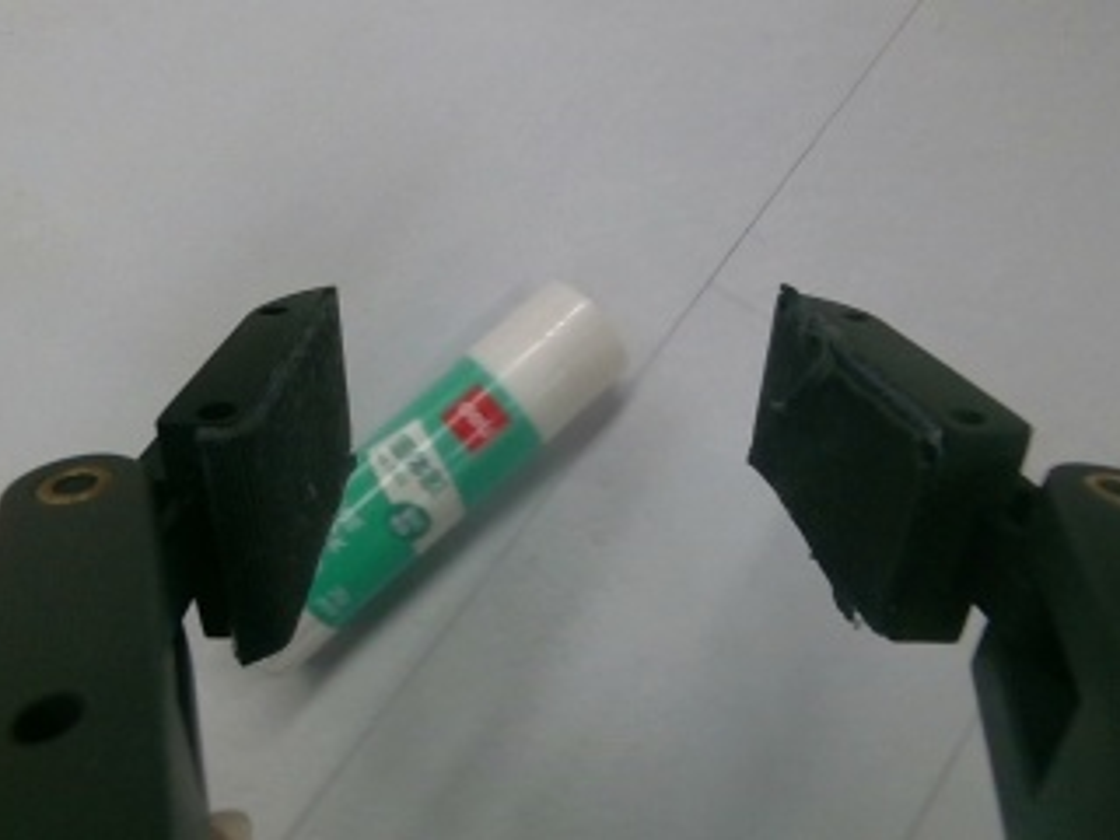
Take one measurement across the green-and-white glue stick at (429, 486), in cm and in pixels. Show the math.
Real size: about 2.4 cm
Edges: (379, 431), (459, 519)
Size in pixels = sqrt((459 - 379)^2 + (519 - 431)^2) = 119 px
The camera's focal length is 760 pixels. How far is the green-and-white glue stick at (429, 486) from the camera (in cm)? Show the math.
Distance = focal length * real size / size in pixels = 760 * 2.4 / 119 = 15.3 cm
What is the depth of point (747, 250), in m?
0.18
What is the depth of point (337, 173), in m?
0.20
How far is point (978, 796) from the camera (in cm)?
13.9
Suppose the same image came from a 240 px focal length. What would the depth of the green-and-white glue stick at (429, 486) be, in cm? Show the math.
Distance = focal length * real size / size in pixels = 240 * 2.4 / 119 = 4.8 cm
